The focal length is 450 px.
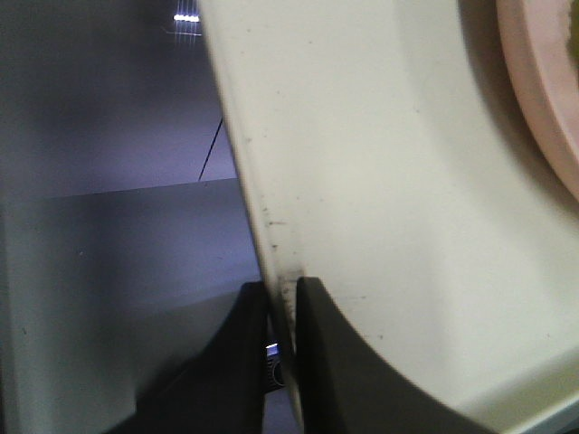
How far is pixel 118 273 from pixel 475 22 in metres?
0.91

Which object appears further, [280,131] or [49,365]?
[49,365]

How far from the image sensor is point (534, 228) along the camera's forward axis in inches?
6.28

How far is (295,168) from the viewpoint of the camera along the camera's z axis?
137 millimetres

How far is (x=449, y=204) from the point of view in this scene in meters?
0.15

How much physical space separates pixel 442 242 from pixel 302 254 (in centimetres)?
5.0

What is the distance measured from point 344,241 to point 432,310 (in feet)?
0.13

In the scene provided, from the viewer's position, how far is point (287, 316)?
0.12 m

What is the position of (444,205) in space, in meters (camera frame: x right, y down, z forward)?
(0.056, 0.003, 0.151)

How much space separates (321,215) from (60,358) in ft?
3.05

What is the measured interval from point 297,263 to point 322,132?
0.04 m

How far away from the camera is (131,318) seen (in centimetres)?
94.8

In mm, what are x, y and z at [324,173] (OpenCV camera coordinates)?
(15, -7, 140)

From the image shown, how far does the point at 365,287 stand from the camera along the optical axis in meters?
0.14

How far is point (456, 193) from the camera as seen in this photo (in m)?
0.15

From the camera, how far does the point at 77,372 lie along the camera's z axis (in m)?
0.89

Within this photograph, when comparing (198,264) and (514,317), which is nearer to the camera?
(514,317)

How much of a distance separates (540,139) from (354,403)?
0.419 feet

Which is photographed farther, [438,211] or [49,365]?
[49,365]

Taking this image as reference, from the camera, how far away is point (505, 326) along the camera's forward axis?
15.3 centimetres

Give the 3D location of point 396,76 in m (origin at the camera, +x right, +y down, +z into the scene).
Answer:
(0.040, -0.040, 0.150)
